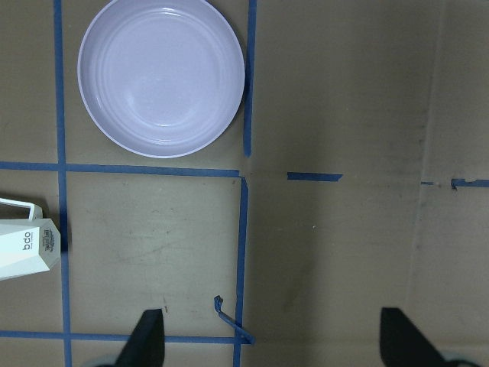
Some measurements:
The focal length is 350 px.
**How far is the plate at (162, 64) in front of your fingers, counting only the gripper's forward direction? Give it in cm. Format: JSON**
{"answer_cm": 30.1}

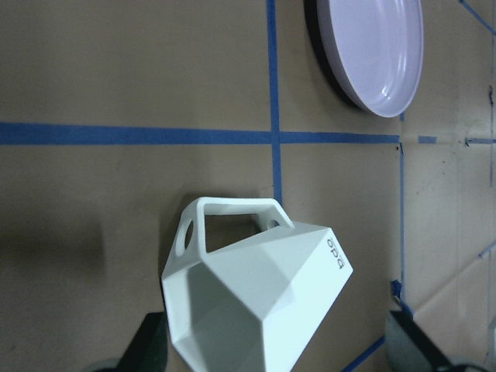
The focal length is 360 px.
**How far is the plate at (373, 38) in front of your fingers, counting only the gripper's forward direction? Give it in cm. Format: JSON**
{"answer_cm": 24.2}

